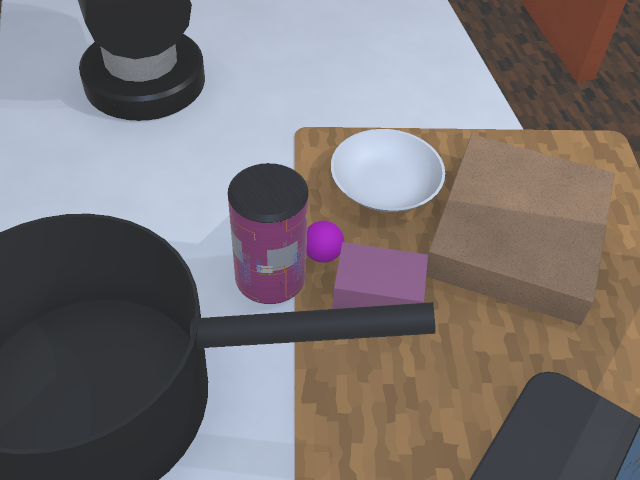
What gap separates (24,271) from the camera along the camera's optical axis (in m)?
0.604

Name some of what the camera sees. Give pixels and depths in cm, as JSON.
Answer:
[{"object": "bowl", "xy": [387, 170], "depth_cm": 77.9}, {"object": "ball", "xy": [324, 241], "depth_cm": 67.3}]

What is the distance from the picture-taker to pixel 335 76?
34.91 inches

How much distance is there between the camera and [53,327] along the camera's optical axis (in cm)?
64.3

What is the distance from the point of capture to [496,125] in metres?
0.841

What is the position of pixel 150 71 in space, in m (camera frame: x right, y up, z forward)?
(-0.187, 0.186, 0.807)

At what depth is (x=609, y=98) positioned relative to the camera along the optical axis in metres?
2.363

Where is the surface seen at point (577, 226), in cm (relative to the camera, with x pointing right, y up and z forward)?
(24.4, 1.3, 69.3)

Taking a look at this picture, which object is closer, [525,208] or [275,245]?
[275,245]

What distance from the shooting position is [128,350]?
0.631 meters

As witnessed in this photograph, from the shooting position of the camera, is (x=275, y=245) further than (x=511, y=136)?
No

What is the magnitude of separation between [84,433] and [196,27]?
1.829ft

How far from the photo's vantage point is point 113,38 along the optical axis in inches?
29.15

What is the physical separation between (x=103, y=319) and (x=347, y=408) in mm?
230

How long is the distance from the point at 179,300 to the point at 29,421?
5.97 inches

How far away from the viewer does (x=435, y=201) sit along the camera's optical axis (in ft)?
2.490

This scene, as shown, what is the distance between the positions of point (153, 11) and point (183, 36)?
134 millimetres

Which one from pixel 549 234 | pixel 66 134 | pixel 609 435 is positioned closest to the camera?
pixel 609 435
